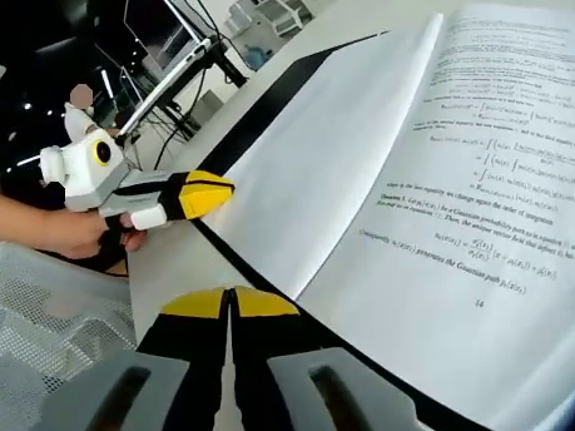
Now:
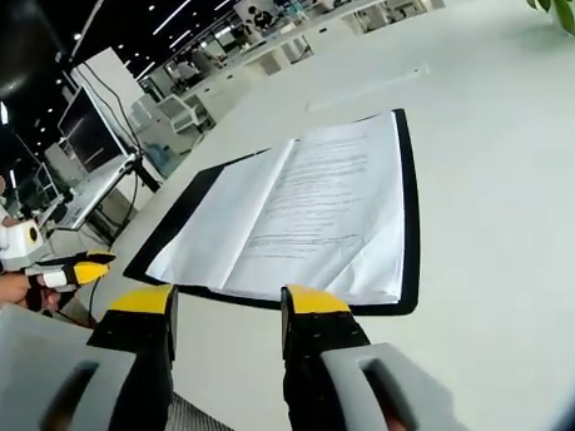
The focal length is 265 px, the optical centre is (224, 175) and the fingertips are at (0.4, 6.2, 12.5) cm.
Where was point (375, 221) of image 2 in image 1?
out of view
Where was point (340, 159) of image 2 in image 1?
[539, 52]
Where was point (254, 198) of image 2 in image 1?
[392, 93]
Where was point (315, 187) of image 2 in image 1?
[512, 88]
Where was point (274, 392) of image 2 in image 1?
out of view
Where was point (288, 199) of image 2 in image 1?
[464, 100]
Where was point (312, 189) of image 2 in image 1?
[512, 90]
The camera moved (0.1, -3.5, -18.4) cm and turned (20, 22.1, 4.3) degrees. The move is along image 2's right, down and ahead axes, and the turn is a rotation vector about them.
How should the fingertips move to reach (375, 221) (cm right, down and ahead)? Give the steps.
Same point in image 1: out of view, so can't triangulate
Depth ≈ 21.6 cm
Right of the camera ≈ 14.1 cm
Down from the camera ≈ 4.3 cm
From the fingertips = (right, down, depth) − fingertips = (14.1, 4.3, 21.6) − (0.4, 6.2, 12.5) = (13.7, -1.9, 9.1) cm
Between the fingers? no
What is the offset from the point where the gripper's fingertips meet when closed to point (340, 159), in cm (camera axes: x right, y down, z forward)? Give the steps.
Same point in image 1: (539, 52)
Lens distortion: too large to triangulate
Depth ≈ 32.9 cm
Right of the camera ≈ 15.4 cm
Down from the camera ≈ -2.1 cm
From the fingertips = (right, down, depth) − fingertips = (15.4, -2.1, 32.9) − (0.4, 6.2, 12.5) = (15.0, -8.3, 20.4) cm
Between the fingers? no
